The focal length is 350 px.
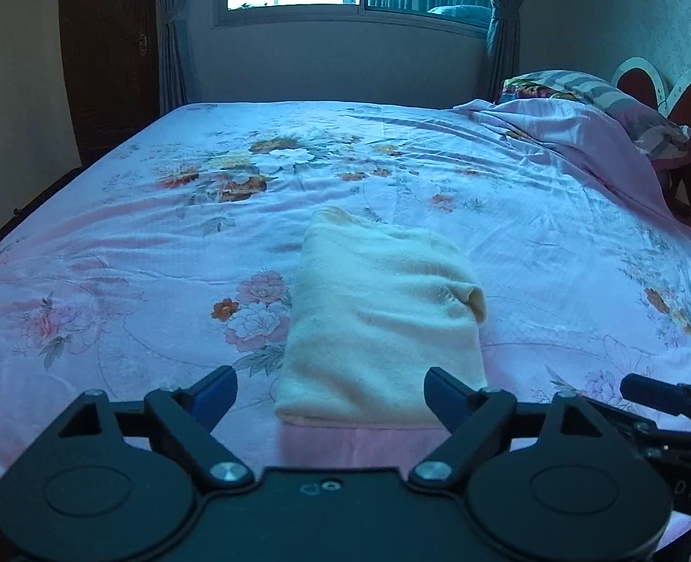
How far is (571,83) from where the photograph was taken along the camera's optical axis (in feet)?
2.903

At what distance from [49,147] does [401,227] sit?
2.651m

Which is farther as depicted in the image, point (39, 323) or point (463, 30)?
point (463, 30)

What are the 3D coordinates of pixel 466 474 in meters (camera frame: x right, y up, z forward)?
(0.026, -0.040, 0.062)

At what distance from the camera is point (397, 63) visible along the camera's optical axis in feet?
5.581

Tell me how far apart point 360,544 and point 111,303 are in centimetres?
42.9

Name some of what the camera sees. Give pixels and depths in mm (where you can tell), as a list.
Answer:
- bunched pink blanket [574, 136]: 764 mm
- cream garment [382, 323]: 310 mm
- striped pillow [588, 89]: 825 mm
- headboard [640, 70]
- pink floral bed sheet [107, 263]: 419 mm

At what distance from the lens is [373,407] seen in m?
0.255

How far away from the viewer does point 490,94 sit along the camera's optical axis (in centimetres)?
168.9

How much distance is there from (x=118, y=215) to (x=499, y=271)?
24.63 inches

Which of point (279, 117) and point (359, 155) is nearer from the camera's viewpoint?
point (359, 155)

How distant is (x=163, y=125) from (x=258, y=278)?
0.941 meters

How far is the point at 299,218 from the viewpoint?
20.23 inches

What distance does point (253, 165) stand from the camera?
26.09 inches

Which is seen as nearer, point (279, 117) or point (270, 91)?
point (279, 117)

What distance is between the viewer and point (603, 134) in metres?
0.722

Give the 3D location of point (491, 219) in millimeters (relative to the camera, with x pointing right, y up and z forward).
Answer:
(244, 103, 539)

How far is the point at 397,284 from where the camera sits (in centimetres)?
36.0
